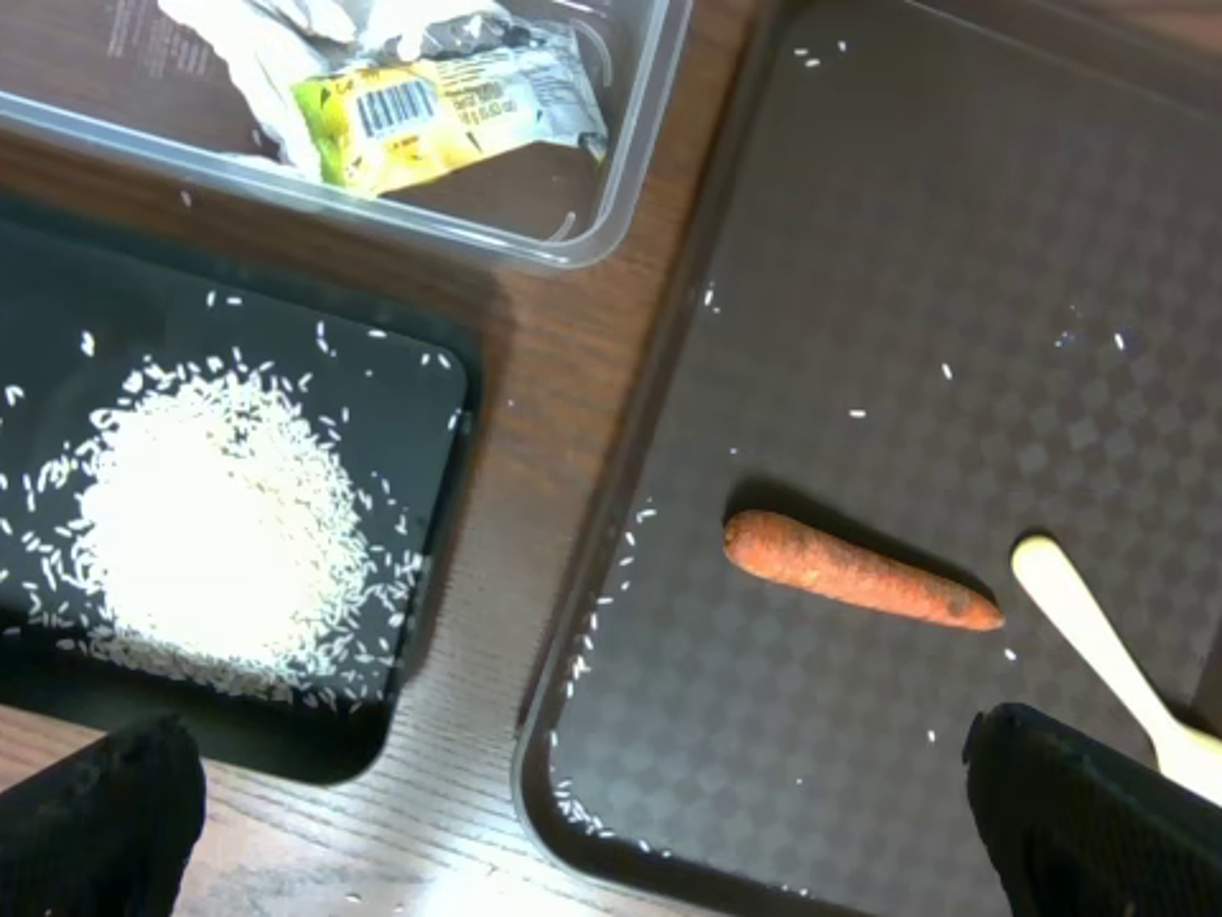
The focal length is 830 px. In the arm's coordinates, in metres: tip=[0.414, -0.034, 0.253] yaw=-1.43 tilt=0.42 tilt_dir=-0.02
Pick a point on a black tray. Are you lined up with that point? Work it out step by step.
Black tray: at (1034, 266)
Where the gripper would land: (534, 514)
Offset right in the picture ≈ 0.214 m
Offset up in the picture ≈ 0.108 m
Picture right, in the arm's axes = (cos(yaw), sin(yaw)) = (cos(-1.43), sin(-1.43)) = (0.140, -0.990)
Picture up, in the arm's axes = (-sin(yaw), cos(yaw)) = (0.990, 0.140)
Move = offset right · picture right + offset up · picture up = 0.214 · (0.140, -0.990) + 0.108 · (0.990, 0.140) = (0.137, -0.197) m
Goal = tip + move = (0.414, -0.034) + (0.137, -0.197) = (0.551, -0.231) m
Length of the move = √(0.137² + (-0.197)²) = 0.240 m
Lined up (within 0.02 m)? 0.240 ≥ 0.02, so no
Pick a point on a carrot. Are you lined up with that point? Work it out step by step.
Carrot: at (780, 548)
Where the gripper would land: (534, 514)
Offset right in the picture ≈ 0.098 m
Offset up in the picture ≈ -0.011 m
Picture right, in the arm's axes = (cos(yaw), sin(yaw)) = (cos(-1.43), sin(-1.43)) = (0.140, -0.990)
Picture up, in the arm's axes = (-sin(yaw), cos(yaw)) = (0.990, 0.140)
Move = offset right · picture right + offset up · picture up = 0.098 · (0.140, -0.990) + (-0.011) · (0.990, 0.140) = (0.003, -0.099) m
Goal = tip + move = (0.414, -0.034) + (0.003, -0.099) = (0.417, -0.133) m
Length of the move = √(0.003² + (-0.099)²) = 0.099 m
Lined up (within 0.02 m)? 0.099 ≥ 0.02, so no
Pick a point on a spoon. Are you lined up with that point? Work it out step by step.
Spoon: at (1197, 762)
Where the gripper would land: (534, 514)
Offset right in the picture ≈ 0.284 m
Offset up in the picture ≈ -0.105 m
Picture right, in the arm's axes = (cos(yaw), sin(yaw)) = (cos(-1.43), sin(-1.43)) = (0.140, -0.990)
Picture up, in the arm's axes = (-sin(yaw), cos(yaw)) = (0.990, 0.140)
Move = offset right · picture right + offset up · picture up = 0.284 · (0.140, -0.990) + (-0.105) · (0.990, 0.140) = (-0.064, -0.296) m
Goal = tip + move = (0.414, -0.034) + (-0.064, -0.296) = (0.350, -0.330) m
Length of the move = √((-0.064)² + (-0.296)²) = 0.303 m
Lined up (within 0.02 m)? 0.303 ≥ 0.02, so no
